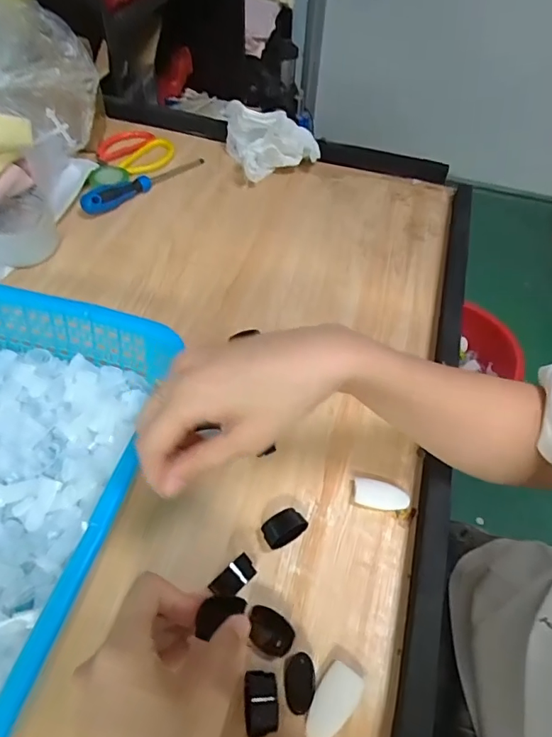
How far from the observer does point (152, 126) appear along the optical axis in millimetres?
771

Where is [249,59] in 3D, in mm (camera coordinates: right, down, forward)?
(-73, -852, 1329)

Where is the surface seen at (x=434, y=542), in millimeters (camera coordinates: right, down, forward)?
(127, 138, 385)

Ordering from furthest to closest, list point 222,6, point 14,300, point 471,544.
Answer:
point 222,6, point 471,544, point 14,300

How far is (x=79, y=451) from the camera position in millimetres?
390

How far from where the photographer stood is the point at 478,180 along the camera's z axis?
1991 mm

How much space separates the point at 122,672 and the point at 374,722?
0.182 m

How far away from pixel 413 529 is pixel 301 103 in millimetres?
1528

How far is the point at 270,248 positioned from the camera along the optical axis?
0.564 metres

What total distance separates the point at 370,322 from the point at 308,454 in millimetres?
172

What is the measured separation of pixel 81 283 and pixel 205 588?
0.350 metres

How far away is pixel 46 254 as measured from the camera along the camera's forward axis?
54.6 cm

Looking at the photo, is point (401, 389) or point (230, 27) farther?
point (230, 27)

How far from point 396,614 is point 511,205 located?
2074 mm

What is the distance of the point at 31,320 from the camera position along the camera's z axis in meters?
0.430

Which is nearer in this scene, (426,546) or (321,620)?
(321,620)

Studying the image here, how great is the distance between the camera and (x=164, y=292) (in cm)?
53.6

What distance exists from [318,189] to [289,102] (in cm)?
98.7

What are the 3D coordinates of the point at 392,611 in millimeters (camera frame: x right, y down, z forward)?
(84, 175, 346)

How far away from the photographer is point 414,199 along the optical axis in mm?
676

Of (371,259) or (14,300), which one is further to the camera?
(371,259)

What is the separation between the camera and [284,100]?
145.2 centimetres

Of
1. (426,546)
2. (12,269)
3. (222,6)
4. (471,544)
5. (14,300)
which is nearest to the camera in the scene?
(426,546)
